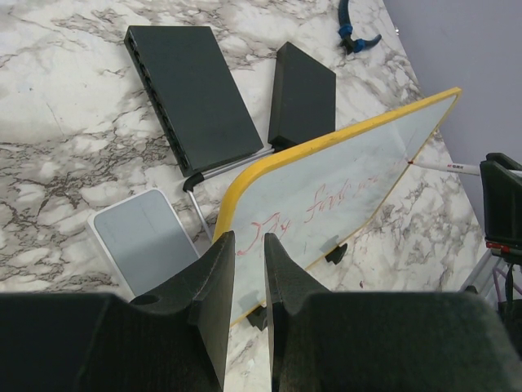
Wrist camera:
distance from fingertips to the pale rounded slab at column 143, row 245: 0.161 metres
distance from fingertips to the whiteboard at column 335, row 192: 0.113 metres
